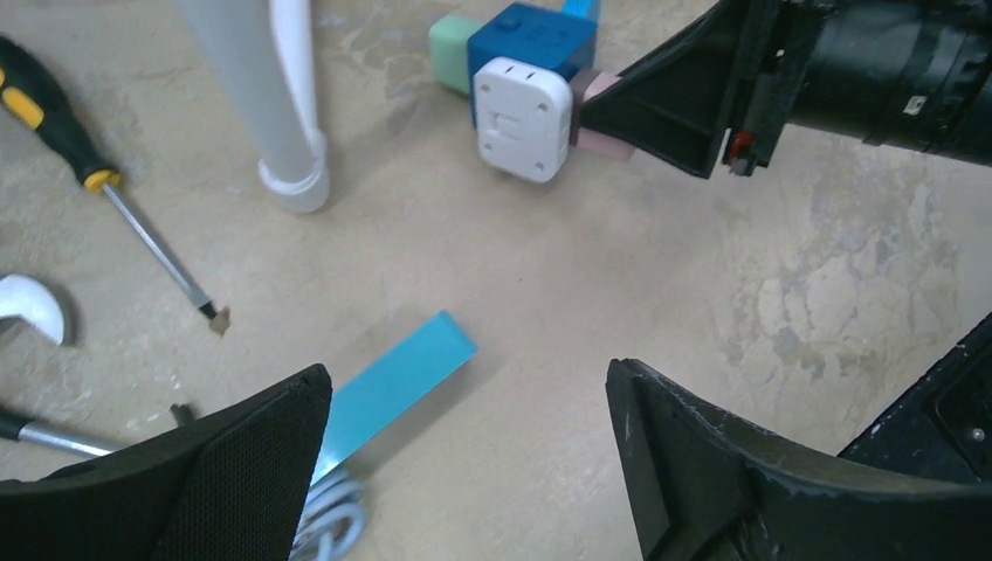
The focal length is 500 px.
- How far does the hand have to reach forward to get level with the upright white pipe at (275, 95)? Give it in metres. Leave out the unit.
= 0.106
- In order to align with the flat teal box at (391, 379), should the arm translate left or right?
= left
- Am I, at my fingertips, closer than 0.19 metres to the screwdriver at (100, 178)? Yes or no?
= No
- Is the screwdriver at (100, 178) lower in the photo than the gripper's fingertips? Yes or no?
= No
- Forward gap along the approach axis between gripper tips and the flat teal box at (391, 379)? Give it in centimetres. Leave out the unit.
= 5.9
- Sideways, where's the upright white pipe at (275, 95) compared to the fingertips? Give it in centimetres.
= 8.2 to the left
